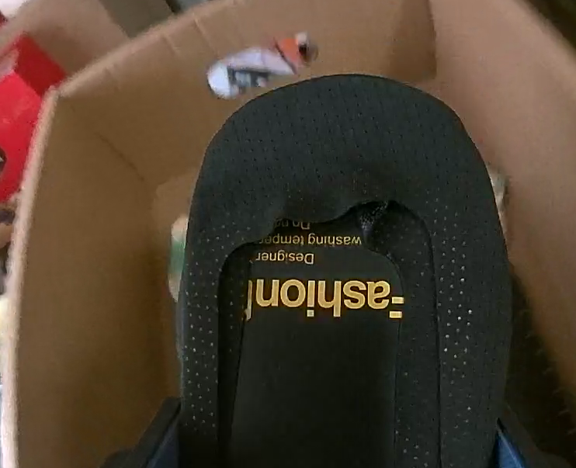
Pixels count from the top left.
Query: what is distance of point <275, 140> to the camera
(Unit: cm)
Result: 11.0
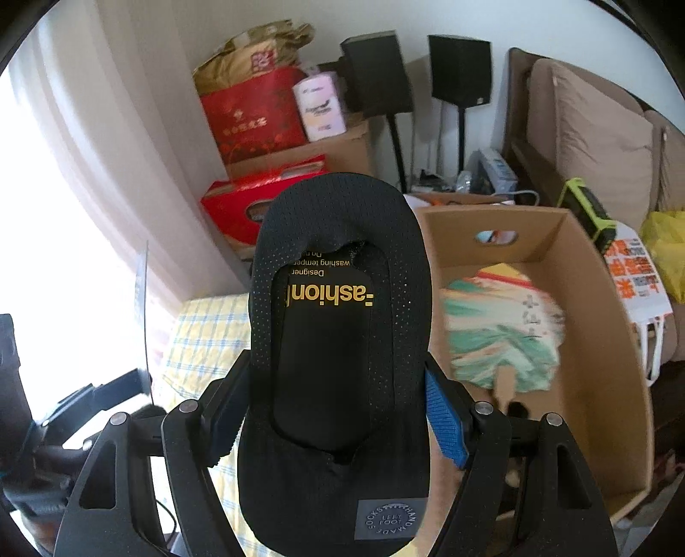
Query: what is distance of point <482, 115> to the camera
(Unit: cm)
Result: 70.1
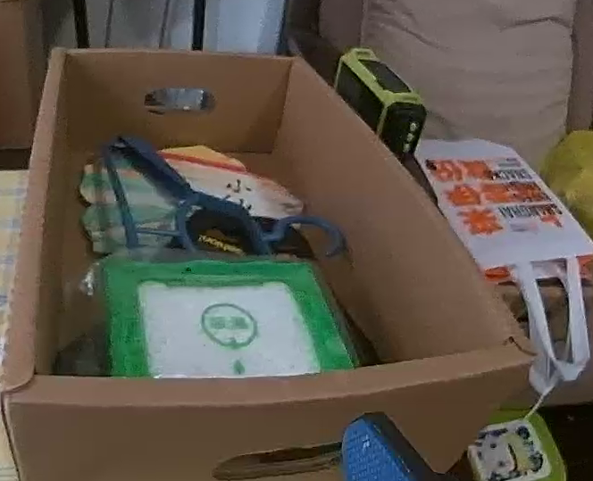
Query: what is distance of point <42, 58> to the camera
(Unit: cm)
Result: 86.9
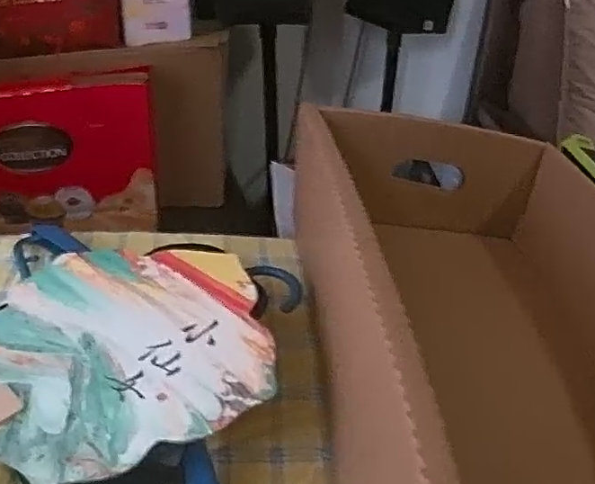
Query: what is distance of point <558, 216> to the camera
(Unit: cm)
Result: 45.9
